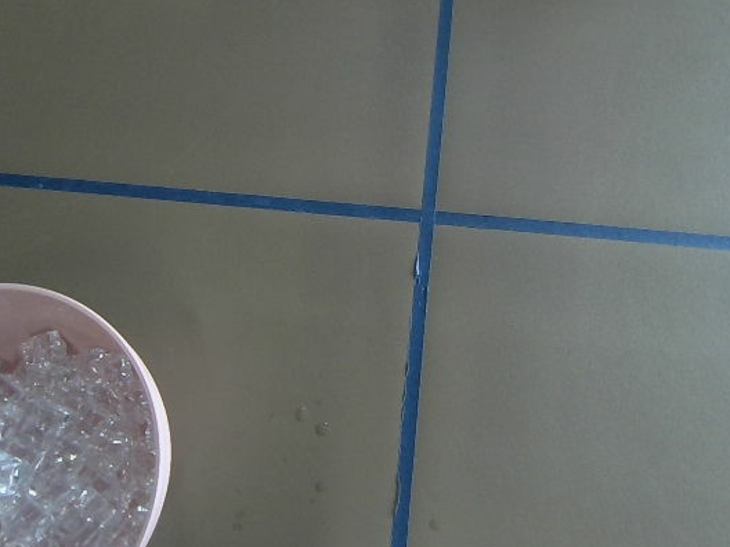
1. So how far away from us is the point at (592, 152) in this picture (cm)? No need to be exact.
Approximately 47 cm.
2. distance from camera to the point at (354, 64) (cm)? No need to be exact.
I'd say 50 cm.
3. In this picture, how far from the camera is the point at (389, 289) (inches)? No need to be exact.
18 in from the camera.
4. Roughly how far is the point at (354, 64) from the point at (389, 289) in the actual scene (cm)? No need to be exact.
Straight line: 18 cm.
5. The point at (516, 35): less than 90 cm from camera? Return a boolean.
true
